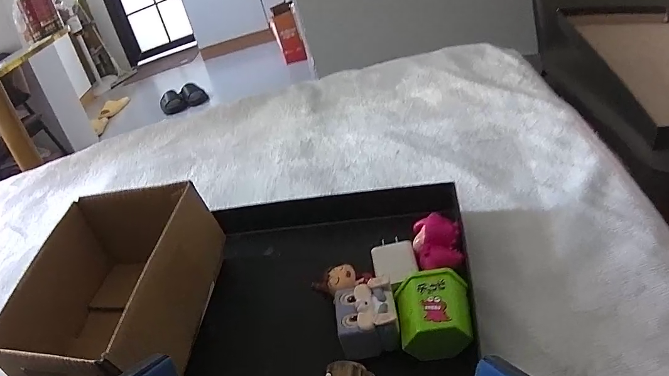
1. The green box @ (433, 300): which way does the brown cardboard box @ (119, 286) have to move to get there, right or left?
Right.
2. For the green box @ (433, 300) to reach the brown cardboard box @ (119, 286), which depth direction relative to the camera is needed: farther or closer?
Farther.
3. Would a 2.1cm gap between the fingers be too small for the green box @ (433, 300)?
Yes.
